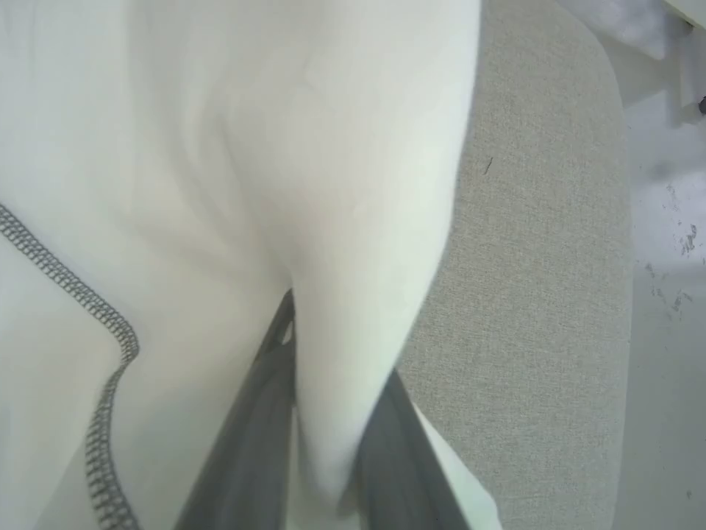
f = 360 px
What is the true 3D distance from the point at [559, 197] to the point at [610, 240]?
About 5.9 cm
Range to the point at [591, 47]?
About 32.7 cm
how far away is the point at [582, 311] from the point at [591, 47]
About 23.4 cm
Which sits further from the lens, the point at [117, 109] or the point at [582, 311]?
The point at [582, 311]
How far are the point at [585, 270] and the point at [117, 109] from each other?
About 29.6 cm
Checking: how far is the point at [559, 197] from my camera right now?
About 26.7 cm
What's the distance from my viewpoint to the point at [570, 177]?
About 27.7 cm
